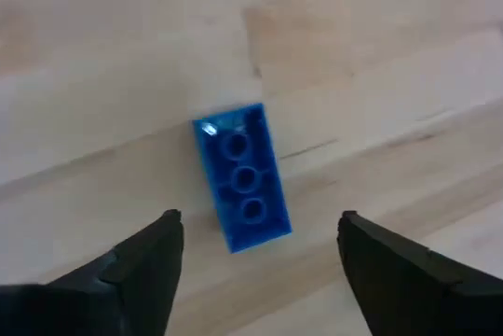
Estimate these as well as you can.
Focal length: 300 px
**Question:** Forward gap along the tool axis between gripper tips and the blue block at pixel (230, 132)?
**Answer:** Close to 4.1 centimeters.

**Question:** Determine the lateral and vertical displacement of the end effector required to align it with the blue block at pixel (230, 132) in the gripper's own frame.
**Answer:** The in-plane displacement from the gripper axis to the blue block at pixel (230, 132) amounts to 1.2 centimeters left and 2.5 centimeters up.

